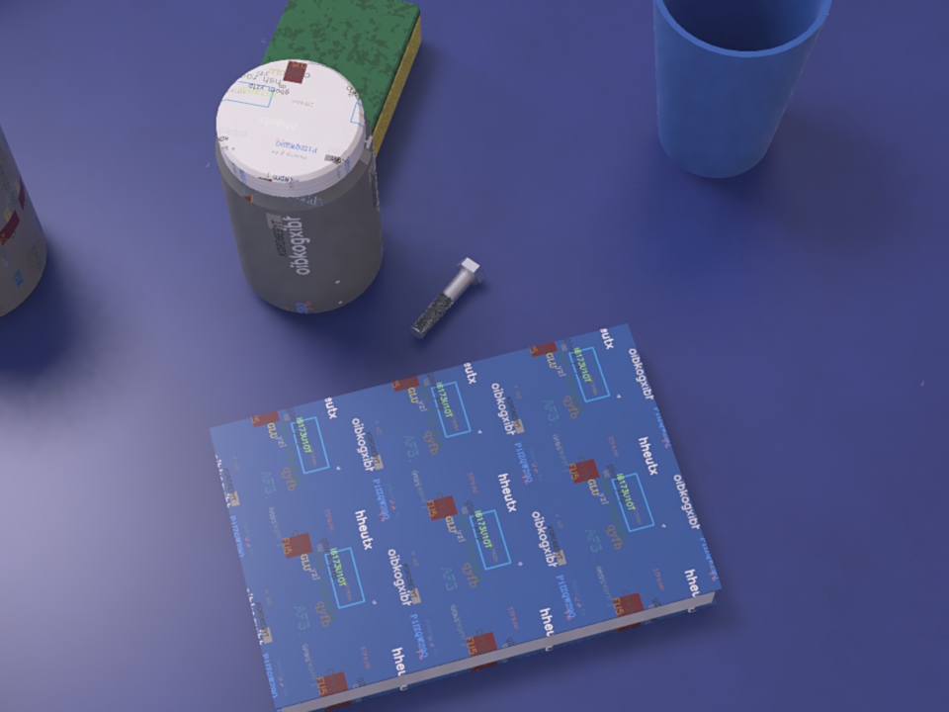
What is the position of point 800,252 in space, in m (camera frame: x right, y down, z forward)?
(0.155, -0.049, 0.900)

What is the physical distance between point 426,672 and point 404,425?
111 millimetres

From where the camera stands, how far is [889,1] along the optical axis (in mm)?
967

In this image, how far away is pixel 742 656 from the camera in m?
0.810

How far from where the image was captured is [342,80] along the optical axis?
0.805m

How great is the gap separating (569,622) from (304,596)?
11.2cm

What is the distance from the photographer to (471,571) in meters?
0.806

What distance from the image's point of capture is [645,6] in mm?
967

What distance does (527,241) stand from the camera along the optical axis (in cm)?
90.4

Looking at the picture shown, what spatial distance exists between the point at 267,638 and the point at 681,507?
186 millimetres

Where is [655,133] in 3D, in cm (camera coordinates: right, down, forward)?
(8.9, -11.0, 93.1)

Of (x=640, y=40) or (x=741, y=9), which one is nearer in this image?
(x=741, y=9)

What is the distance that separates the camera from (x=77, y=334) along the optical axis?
0.882 meters

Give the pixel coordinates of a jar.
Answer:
(301, 185)

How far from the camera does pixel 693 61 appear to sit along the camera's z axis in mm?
829

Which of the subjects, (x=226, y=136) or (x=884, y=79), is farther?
(x=884, y=79)

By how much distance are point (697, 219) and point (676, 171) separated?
1.11 inches

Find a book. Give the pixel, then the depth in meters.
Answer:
(460, 520), 0.817 meters

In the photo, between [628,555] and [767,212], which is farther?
[767,212]
